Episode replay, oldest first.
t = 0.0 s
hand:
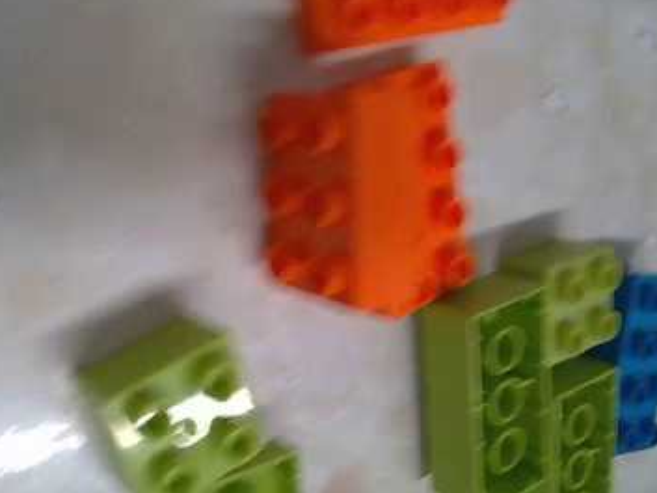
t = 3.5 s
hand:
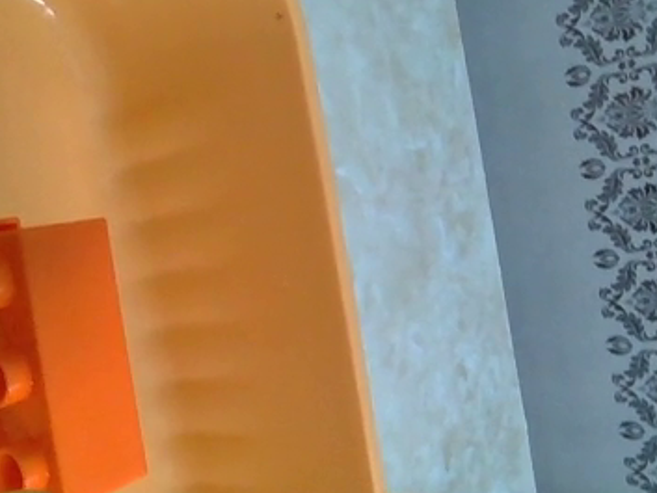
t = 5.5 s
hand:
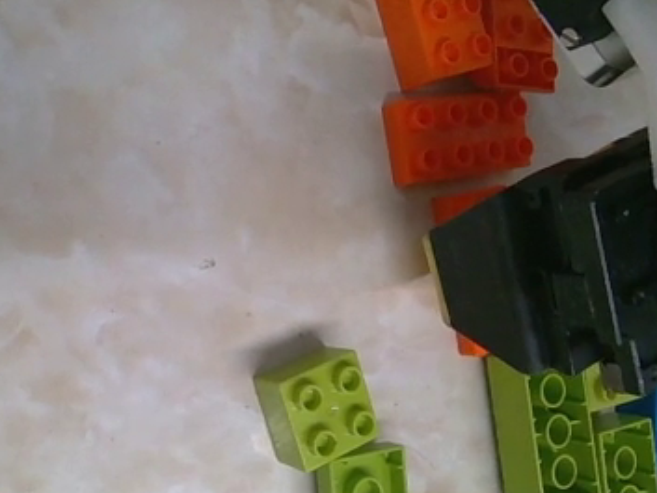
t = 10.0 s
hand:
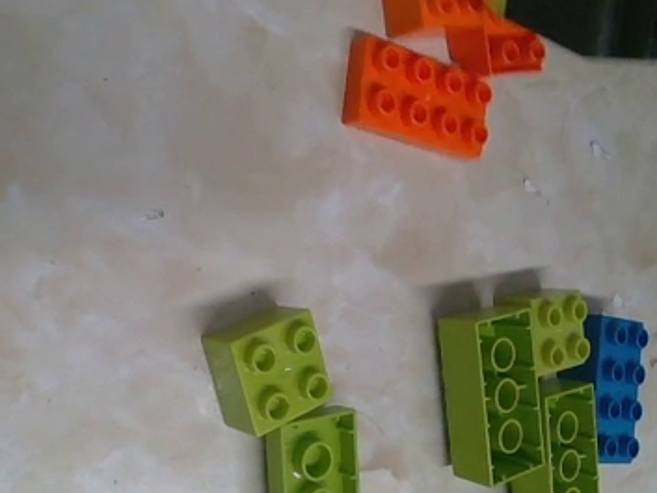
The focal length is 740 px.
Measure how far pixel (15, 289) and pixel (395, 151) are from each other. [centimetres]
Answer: 15.2 centimetres
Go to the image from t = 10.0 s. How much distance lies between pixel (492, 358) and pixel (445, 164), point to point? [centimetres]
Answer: 7.8 centimetres
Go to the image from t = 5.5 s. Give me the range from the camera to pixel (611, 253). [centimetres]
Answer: 20.0 centimetres
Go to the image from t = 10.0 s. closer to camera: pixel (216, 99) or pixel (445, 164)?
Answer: Pixel (216, 99)
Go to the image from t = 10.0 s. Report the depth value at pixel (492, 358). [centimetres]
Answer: 28.6 centimetres
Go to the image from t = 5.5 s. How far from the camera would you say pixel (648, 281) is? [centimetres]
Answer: 20.6 centimetres
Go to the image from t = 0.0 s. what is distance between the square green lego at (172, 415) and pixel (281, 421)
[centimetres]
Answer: 5.3 centimetres
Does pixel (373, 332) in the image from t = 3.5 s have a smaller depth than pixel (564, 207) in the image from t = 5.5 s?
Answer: No
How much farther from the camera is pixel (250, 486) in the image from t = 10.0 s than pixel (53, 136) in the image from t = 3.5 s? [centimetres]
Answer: 6.8 centimetres
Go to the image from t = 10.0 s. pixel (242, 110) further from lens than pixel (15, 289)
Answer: Yes
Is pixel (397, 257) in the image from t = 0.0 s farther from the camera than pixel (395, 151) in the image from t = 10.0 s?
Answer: No
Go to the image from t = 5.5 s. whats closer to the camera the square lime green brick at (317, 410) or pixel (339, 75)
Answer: The square lime green brick at (317, 410)
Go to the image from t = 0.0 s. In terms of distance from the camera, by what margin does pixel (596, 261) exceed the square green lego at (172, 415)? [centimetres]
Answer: 9.2 centimetres
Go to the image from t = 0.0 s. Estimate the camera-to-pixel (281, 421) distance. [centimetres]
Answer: 19.5 centimetres
